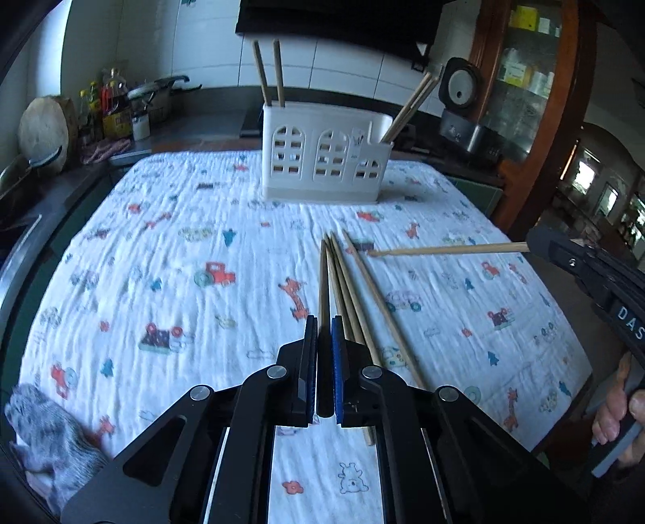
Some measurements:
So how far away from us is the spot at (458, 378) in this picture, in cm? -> 19.4 centimeters
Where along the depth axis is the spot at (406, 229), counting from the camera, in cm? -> 35.6 centimeters
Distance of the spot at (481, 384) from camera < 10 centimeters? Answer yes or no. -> No
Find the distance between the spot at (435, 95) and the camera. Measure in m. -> 1.050 meters
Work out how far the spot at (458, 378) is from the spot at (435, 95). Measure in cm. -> 141.6 centimeters
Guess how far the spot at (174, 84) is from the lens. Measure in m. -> 0.685 meters
